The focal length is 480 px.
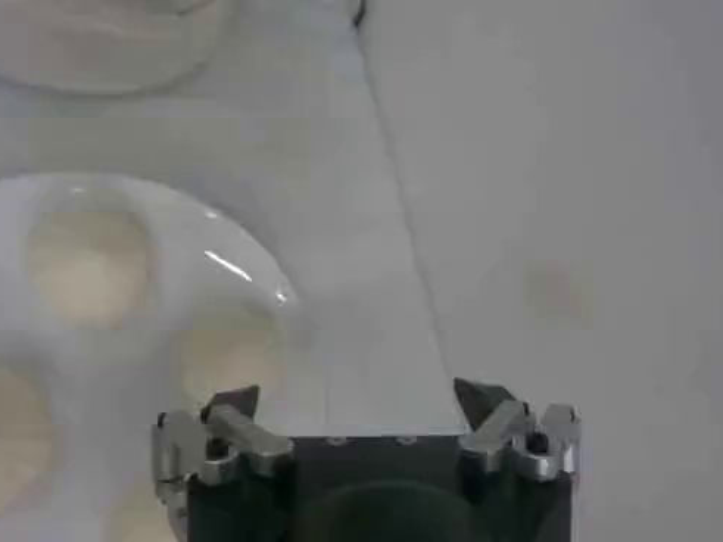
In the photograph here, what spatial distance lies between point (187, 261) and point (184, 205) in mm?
43

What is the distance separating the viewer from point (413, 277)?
1.653 ft

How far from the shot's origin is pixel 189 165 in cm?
39.8

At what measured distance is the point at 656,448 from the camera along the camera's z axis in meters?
0.35

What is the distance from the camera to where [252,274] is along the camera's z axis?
390mm

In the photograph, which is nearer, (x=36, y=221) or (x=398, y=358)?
(x=36, y=221)

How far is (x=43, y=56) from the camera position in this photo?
1.150 ft

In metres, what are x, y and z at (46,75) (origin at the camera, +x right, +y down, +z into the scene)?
(-0.237, -0.147, 0.348)

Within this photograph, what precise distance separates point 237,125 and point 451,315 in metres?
0.28

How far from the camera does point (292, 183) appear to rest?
1.487 ft

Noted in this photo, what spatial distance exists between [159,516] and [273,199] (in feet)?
0.88

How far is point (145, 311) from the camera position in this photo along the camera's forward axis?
34.1cm

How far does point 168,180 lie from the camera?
15.10 inches

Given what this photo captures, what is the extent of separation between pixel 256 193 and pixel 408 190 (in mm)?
178

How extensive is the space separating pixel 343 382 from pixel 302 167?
20.7 cm

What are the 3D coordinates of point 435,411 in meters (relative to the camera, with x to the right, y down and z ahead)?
(0.072, 0.138, 0.473)

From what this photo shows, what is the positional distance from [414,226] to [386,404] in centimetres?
19.2

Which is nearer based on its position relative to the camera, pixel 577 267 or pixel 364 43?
pixel 577 267

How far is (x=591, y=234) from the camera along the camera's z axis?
384 millimetres

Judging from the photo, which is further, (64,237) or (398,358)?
(398,358)

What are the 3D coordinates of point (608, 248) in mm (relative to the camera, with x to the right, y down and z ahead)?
(188, -17, 373)
